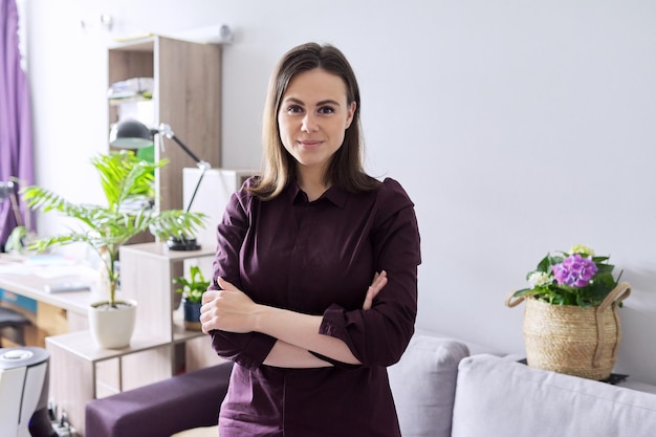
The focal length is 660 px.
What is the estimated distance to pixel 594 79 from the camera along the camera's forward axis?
1847mm

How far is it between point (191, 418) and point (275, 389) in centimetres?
103

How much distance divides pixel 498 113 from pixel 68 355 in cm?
172

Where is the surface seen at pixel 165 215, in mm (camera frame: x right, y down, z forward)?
(-579, -11, 2348)

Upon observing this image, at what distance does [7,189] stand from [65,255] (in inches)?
22.3

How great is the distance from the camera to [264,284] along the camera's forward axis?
1263 millimetres

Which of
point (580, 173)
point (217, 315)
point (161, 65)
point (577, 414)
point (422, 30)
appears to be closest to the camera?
point (217, 315)

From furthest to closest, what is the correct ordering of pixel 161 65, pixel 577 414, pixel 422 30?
pixel 161 65 > pixel 422 30 > pixel 577 414

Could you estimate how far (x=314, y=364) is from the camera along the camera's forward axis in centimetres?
121

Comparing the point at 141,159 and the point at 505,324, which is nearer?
the point at 505,324

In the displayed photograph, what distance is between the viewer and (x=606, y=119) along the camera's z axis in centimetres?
183

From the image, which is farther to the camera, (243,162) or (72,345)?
(243,162)

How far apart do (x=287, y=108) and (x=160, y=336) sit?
1.45 meters

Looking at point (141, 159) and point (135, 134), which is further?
point (141, 159)

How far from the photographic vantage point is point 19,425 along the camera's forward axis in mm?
2184

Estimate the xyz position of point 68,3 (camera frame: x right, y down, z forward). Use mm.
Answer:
(-1602, -1327, 4082)

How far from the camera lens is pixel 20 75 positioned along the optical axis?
4.45m

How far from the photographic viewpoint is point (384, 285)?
3.96ft

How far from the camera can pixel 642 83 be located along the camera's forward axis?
175 centimetres

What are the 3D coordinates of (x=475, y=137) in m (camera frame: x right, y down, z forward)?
(0.47, -0.26, 2.12)

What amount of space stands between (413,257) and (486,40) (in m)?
1.09

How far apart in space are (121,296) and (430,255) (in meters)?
1.36

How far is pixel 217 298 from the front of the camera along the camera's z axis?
1.26m
